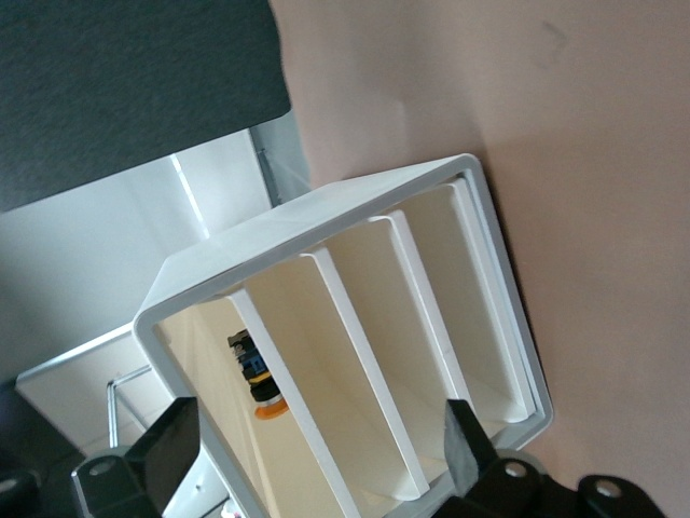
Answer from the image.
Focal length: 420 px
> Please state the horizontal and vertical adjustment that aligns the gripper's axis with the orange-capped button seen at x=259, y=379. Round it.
left: 0.06 m and down: 0.05 m
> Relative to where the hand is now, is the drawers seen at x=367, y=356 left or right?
right
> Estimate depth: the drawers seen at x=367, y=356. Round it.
0.33 m
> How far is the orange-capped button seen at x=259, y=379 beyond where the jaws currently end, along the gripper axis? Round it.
0.18 m
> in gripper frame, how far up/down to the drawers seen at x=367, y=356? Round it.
down: 0.03 m
